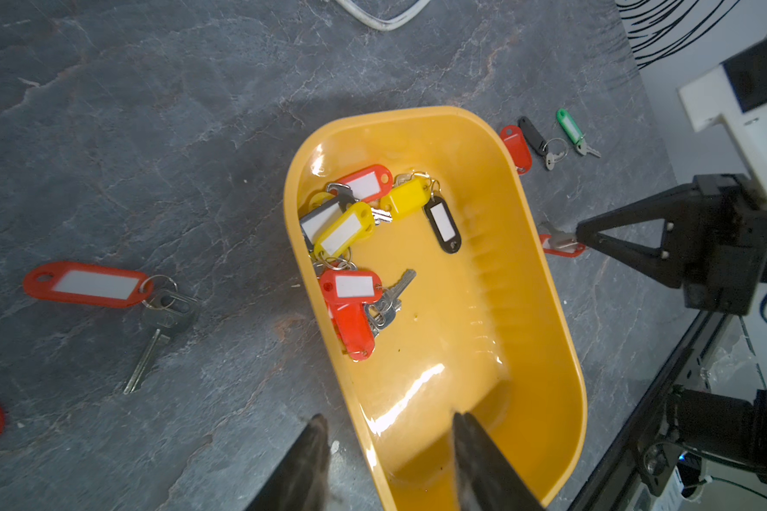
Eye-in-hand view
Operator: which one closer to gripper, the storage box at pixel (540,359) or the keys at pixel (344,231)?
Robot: the keys
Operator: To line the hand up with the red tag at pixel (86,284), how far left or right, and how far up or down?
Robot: 153 mm left, 13 mm up
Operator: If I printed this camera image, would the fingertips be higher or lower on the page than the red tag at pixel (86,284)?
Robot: lower
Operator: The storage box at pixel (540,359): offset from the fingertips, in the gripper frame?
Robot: 119 mm right, 82 mm down, 111 mm forward
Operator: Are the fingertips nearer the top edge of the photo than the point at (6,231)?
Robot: no
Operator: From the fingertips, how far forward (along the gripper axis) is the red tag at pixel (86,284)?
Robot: 62 mm
